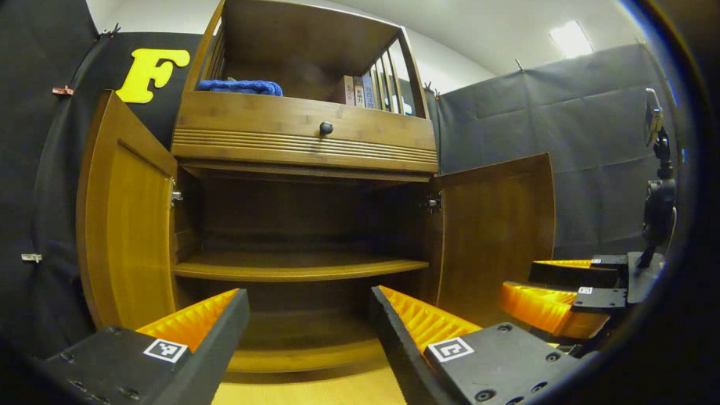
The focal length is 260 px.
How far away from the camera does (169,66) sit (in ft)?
2.260

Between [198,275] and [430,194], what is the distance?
0.519m

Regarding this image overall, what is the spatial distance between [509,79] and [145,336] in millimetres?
1684

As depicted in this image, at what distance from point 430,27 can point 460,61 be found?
574 mm

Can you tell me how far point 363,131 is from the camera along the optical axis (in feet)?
1.662

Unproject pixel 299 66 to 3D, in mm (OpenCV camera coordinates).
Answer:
(-223, -621, 850)

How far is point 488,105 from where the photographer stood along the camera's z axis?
1223mm

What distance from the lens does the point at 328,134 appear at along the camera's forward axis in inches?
18.45

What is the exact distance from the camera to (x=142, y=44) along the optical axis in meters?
0.597

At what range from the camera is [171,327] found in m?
0.079

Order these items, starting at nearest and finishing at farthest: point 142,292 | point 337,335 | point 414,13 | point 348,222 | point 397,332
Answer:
point 397,332
point 142,292
point 337,335
point 348,222
point 414,13

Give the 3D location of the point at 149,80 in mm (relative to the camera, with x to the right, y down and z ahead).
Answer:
(-846, -556, 633)

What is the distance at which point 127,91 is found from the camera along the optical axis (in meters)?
0.572

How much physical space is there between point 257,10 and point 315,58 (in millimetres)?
334

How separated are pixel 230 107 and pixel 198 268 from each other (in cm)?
36.1

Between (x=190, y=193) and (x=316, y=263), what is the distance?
0.349 m

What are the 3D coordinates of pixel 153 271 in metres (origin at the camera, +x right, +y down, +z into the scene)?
(-0.262, 0.118, 0.238)

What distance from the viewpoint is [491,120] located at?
3.995 ft

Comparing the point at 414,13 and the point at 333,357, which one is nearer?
the point at 333,357

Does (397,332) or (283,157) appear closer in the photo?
(397,332)

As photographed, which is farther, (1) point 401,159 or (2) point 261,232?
(2) point 261,232

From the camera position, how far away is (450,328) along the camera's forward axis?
99mm

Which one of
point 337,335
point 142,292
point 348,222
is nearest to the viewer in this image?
point 142,292
